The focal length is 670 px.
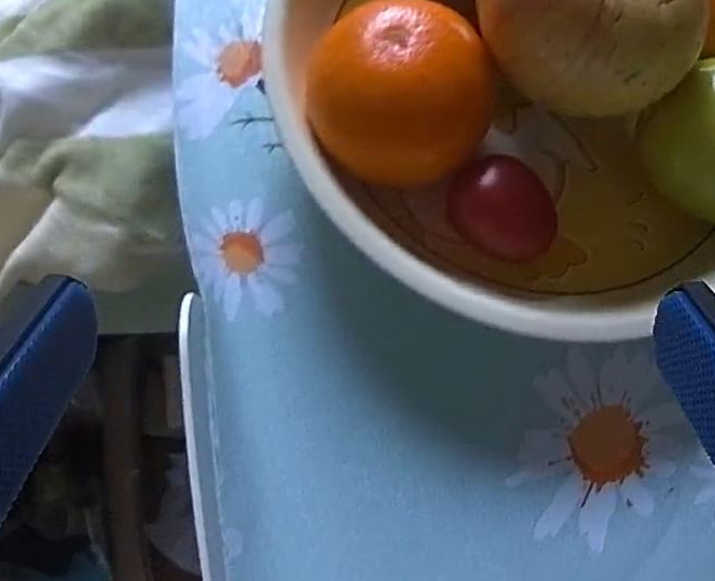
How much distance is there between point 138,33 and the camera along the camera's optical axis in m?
0.392

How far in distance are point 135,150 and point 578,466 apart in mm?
317

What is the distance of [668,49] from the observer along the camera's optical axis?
0.153m

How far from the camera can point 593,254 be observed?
207 mm

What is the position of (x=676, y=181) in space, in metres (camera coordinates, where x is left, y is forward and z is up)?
(-0.095, 0.182, 0.028)

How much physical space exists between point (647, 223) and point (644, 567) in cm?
11.6

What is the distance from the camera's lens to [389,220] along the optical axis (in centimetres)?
20.3

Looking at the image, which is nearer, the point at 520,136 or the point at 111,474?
the point at 520,136

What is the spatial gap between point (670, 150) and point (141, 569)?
702mm

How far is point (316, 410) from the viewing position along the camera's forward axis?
199mm

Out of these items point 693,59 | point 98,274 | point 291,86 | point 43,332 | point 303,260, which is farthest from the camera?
point 98,274

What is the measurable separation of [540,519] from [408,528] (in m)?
0.040

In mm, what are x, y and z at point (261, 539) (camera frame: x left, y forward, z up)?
(28, 189, -76)

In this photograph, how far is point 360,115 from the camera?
0.578ft

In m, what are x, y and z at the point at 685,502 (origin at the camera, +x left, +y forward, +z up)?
(-0.103, 0.193, -0.077)

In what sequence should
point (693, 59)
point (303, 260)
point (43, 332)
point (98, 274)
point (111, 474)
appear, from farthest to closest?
point (111, 474) > point (98, 274) > point (303, 260) > point (693, 59) > point (43, 332)

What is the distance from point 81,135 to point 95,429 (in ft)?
1.370

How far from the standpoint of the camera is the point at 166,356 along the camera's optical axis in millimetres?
737

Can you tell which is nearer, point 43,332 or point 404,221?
point 43,332

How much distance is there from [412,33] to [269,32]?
48 millimetres

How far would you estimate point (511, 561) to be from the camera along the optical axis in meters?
0.189

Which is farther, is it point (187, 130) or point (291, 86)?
point (187, 130)

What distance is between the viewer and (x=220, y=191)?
216 millimetres
